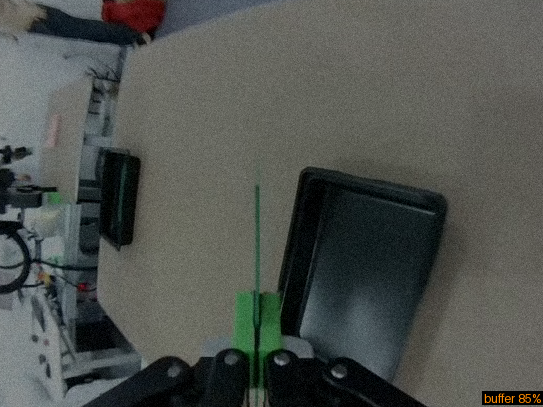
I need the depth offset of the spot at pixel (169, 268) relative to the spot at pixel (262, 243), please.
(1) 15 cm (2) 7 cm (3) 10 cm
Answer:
(1) 15 cm
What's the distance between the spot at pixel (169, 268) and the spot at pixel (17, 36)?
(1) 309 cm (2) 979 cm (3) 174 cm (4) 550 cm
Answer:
(1) 309 cm
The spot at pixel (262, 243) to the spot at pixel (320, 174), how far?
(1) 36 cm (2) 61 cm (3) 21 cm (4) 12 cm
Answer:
(4) 12 cm
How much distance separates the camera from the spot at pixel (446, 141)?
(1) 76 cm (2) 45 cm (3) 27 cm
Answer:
(3) 27 cm
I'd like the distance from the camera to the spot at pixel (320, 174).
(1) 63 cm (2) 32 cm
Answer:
(2) 32 cm
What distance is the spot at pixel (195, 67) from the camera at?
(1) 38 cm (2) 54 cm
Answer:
(2) 54 cm
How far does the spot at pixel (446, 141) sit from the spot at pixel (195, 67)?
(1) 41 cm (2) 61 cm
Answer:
(1) 41 cm
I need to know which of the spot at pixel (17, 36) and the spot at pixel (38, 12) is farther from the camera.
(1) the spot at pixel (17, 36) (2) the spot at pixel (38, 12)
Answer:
(1) the spot at pixel (17, 36)
